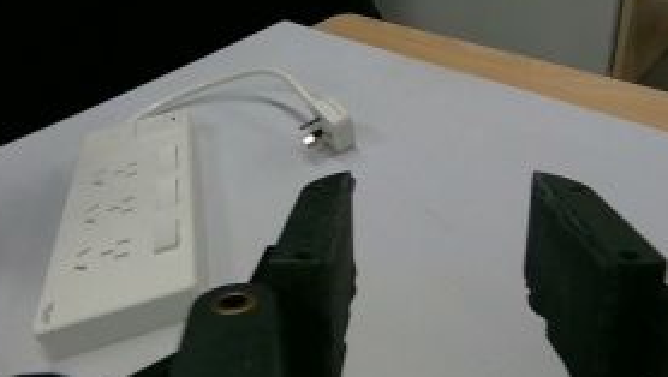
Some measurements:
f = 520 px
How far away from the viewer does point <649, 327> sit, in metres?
0.07
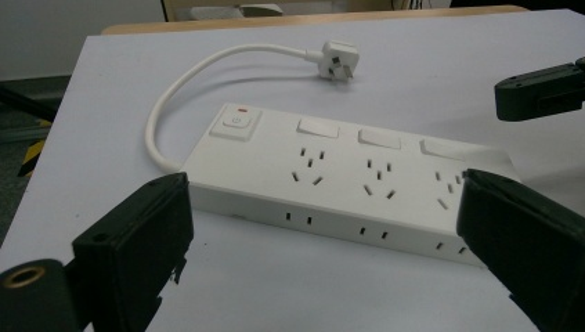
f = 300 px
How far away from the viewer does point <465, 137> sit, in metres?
0.26
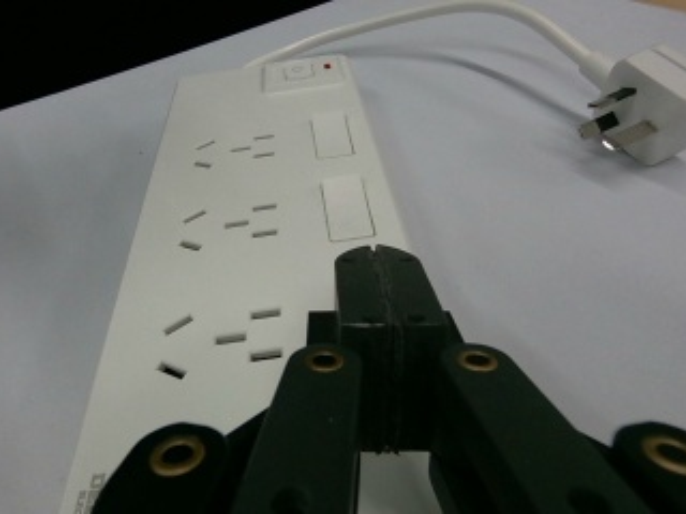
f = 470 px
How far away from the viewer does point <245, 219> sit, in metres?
0.15
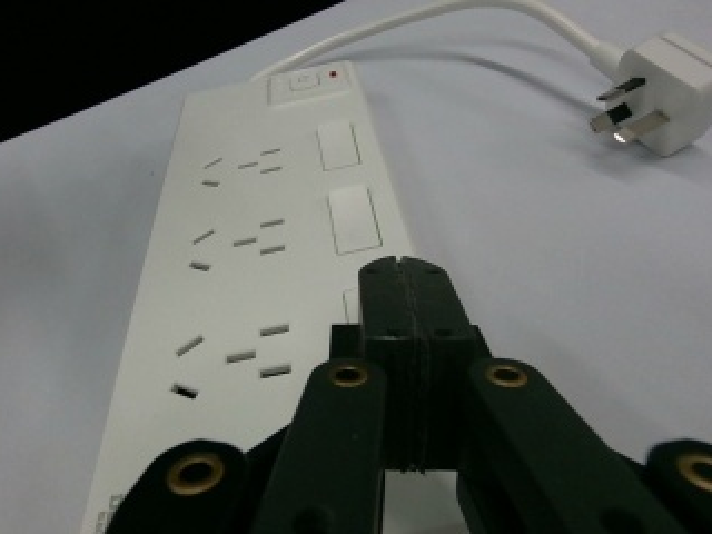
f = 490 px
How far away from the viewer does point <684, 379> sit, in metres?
0.13
